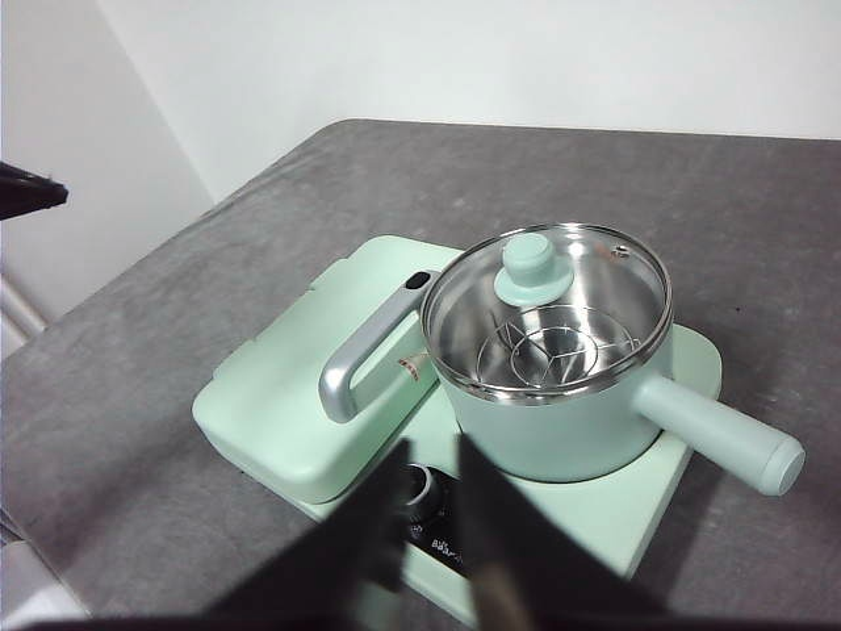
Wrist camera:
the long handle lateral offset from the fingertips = right by 146 mm
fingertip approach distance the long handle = 160 mm
